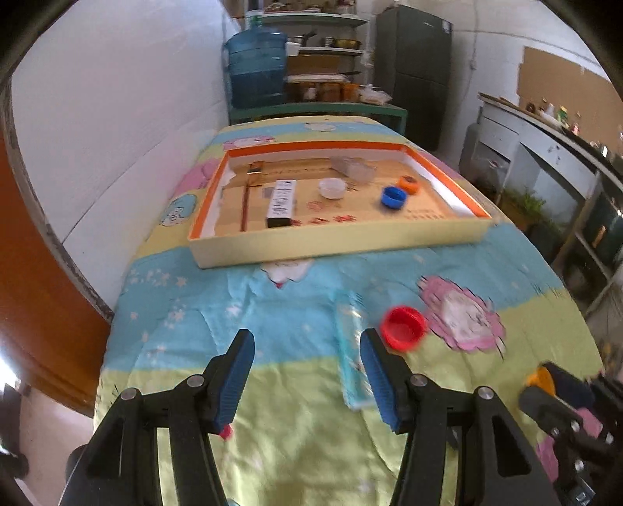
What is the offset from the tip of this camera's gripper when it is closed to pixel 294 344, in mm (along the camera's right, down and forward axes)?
(-9, 12, 19)

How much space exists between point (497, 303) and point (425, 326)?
9.3cm

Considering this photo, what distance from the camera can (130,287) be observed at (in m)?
0.182

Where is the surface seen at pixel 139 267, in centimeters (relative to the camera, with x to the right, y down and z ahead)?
(-17.1, -0.5, 19.9)

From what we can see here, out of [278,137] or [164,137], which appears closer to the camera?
[164,137]

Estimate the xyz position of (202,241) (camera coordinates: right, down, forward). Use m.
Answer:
(-0.083, -0.024, 0.172)

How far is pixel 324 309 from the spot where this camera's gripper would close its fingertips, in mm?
40

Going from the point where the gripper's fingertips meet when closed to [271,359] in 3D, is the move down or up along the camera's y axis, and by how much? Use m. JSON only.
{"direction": "down", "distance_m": 0.020}

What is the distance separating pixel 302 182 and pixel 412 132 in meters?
2.105

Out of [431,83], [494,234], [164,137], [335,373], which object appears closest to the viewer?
[335,373]

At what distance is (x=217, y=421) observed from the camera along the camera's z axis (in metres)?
0.061

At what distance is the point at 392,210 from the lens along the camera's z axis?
252mm

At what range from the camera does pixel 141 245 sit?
8.90 inches

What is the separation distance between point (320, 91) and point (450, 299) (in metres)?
1.088

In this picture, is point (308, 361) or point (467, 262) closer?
point (308, 361)

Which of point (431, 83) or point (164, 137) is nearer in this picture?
point (164, 137)

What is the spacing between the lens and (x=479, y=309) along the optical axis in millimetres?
162

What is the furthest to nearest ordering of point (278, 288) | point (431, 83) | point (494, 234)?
point (431, 83), point (494, 234), point (278, 288)

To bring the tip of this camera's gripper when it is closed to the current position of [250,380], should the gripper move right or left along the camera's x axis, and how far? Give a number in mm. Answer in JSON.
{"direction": "left", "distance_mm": 35}

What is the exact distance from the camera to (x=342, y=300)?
17.3 cm

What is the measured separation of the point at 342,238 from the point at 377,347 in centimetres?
11.0

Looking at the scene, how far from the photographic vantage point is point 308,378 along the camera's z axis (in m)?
0.134

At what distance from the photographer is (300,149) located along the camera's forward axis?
340 millimetres

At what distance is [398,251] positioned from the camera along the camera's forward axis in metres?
0.206

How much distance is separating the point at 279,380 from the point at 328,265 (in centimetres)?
9.9

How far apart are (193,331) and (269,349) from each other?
5.8 centimetres

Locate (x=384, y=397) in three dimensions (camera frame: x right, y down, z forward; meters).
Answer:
(0.028, 0.047, 0.078)
